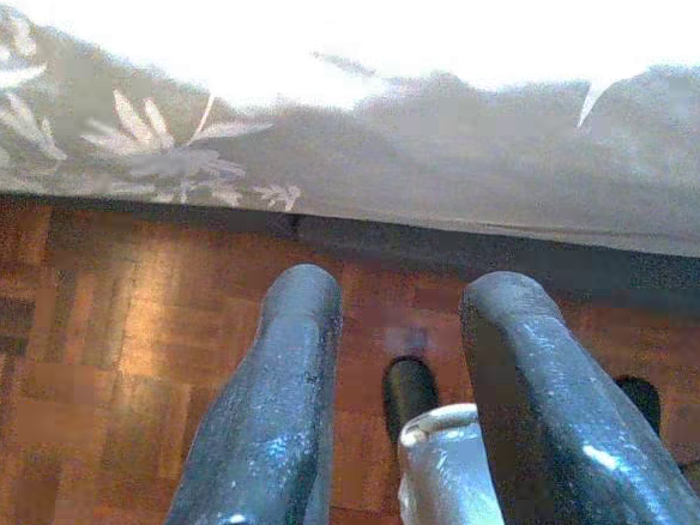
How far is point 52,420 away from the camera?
667 millimetres

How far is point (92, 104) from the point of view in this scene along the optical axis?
0.263 meters

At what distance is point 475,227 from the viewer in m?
0.350

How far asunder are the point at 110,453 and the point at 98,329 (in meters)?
0.170

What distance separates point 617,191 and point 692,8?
0.097m

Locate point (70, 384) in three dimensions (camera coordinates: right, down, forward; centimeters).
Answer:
(-38.2, 16.6, 66.9)

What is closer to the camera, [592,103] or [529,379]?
[529,379]

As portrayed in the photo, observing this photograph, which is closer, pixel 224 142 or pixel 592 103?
pixel 592 103

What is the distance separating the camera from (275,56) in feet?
0.752

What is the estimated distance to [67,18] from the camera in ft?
0.763

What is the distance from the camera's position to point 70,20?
233 millimetres

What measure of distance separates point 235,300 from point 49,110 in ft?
1.376

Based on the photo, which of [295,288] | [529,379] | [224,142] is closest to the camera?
[529,379]

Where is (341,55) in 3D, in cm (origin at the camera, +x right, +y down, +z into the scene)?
(-0.4, -9.5, 22.5)

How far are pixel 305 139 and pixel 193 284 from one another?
0.456m

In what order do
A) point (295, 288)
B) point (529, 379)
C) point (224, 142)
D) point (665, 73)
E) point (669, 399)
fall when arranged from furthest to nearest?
point (669, 399), point (224, 142), point (665, 73), point (295, 288), point (529, 379)

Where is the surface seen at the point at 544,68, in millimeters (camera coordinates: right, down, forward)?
(87, -86, 215)

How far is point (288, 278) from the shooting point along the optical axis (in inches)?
3.77

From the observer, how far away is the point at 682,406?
0.644 m

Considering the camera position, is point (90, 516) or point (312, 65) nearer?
point (312, 65)

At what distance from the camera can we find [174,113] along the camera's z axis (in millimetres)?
257

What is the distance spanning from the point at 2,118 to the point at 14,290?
0.488 m

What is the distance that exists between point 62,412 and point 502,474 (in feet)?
2.434
